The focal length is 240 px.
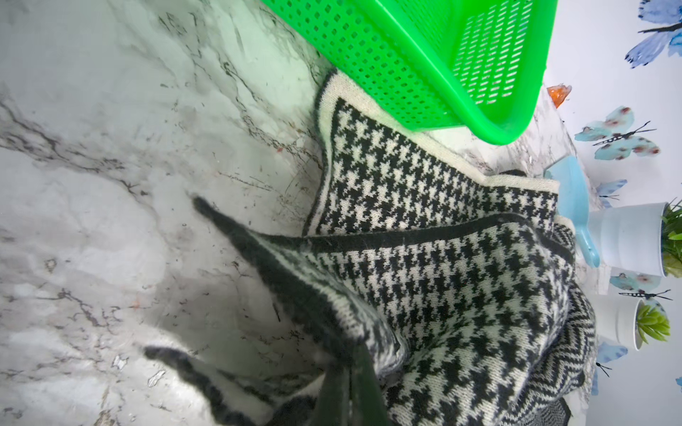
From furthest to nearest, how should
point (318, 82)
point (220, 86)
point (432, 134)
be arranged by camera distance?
1. point (432, 134)
2. point (318, 82)
3. point (220, 86)

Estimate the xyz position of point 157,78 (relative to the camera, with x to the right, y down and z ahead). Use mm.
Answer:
(-122, -85, 155)

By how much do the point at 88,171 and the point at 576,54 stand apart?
0.656m

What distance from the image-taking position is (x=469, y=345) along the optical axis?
6.99 inches

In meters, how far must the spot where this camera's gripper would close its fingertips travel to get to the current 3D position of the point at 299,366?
0.134

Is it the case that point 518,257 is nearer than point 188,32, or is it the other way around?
point 188,32

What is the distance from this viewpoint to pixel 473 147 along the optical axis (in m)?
0.332

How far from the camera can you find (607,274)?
633mm

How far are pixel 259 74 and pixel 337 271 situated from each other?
0.529 ft

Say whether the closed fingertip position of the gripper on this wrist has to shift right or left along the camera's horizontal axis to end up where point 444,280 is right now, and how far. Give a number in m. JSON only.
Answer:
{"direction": "right", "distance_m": 0.098}

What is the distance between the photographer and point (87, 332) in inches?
5.45

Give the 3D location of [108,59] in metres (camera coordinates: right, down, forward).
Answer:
(-0.142, -0.089, 0.143)

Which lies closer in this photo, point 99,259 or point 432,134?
point 99,259

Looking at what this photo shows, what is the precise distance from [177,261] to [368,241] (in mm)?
147

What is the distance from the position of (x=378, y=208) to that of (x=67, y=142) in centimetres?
21.9

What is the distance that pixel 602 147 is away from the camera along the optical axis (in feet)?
1.710

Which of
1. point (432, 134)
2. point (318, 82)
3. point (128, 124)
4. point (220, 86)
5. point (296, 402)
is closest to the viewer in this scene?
point (296, 402)

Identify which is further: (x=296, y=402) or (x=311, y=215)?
(x=311, y=215)

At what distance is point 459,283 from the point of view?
230 mm

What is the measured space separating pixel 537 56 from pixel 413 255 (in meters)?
0.209

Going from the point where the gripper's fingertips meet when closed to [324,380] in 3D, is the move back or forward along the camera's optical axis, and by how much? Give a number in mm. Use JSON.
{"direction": "back", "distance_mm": 23}

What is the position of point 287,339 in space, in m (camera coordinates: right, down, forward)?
(-0.047, 0.095, 0.198)

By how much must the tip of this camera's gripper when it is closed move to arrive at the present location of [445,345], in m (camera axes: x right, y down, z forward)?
(0.077, 0.042, 0.088)

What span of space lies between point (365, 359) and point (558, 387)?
29.2 cm

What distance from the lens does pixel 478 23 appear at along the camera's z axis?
0.280 m

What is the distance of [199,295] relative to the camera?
167 millimetres

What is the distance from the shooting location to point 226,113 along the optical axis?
0.176 metres
